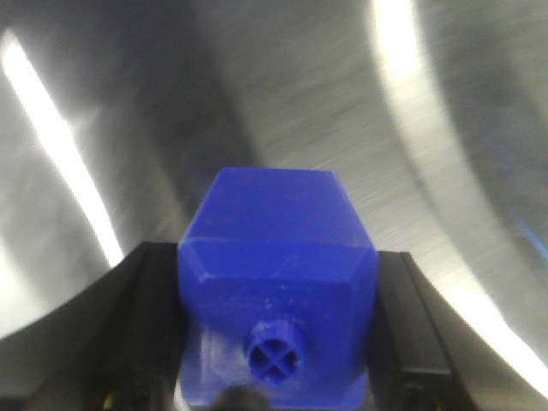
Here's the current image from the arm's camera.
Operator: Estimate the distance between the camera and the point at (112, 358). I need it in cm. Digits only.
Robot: 7.0
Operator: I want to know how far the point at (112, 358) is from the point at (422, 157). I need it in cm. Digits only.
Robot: 22.6
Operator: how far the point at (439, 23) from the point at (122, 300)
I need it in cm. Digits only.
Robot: 25.5
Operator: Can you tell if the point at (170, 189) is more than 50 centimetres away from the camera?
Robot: no
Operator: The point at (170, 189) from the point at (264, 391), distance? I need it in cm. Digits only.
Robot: 16.3
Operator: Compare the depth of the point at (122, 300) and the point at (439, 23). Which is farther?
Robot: point at (439, 23)
